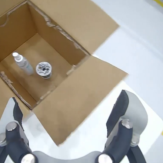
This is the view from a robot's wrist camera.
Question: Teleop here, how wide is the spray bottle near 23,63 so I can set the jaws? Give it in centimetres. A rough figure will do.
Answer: 4 centimetres

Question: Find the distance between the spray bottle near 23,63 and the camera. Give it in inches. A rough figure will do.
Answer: 14 inches

